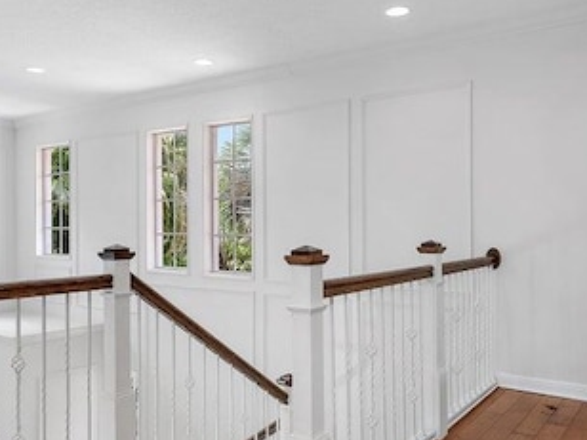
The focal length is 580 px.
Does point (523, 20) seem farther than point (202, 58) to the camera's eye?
No

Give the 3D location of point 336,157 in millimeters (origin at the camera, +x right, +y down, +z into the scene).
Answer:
(378, -553, 5093)

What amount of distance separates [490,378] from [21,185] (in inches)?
253

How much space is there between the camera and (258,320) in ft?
18.4

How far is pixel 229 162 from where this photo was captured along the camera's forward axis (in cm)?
600

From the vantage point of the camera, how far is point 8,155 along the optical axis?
7827 millimetres

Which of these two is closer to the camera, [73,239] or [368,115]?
[368,115]

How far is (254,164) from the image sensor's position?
565 cm

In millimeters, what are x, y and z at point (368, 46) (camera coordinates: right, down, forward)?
(618, -1422, 4755)

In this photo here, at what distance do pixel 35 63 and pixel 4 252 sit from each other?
350 centimetres

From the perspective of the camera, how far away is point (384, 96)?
4.80 metres

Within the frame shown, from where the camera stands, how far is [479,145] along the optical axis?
14.2 ft

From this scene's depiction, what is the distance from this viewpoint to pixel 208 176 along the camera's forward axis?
20.1 feet

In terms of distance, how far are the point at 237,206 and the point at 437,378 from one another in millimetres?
3236

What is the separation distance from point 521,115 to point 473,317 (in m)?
1.49

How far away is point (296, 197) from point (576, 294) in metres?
2.50

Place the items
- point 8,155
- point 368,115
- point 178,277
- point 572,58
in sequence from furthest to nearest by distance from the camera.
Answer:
point 8,155 > point 178,277 > point 368,115 > point 572,58

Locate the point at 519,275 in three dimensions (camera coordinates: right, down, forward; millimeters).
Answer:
(1630, 399, 4163)

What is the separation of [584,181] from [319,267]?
252 centimetres

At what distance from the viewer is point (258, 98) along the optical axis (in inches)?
221

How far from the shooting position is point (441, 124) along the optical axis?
4517 millimetres

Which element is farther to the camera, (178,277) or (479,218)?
(178,277)

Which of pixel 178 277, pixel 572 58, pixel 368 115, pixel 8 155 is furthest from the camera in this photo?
pixel 8 155
